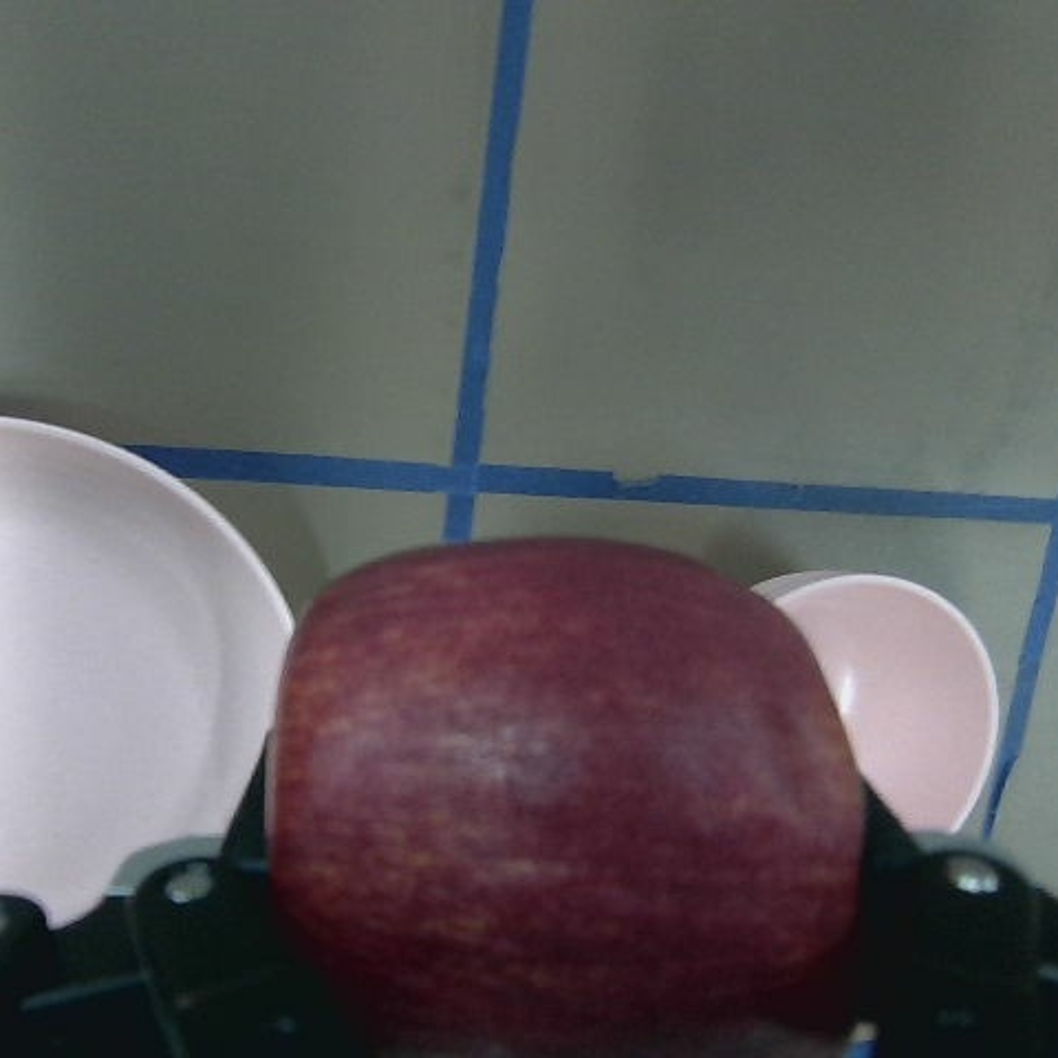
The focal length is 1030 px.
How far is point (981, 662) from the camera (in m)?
0.346
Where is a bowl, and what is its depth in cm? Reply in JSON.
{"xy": [16, 660], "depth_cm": 32.8}
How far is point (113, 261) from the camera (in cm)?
31.3
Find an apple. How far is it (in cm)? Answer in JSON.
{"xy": [569, 805], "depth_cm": 10.6}
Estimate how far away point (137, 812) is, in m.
0.346
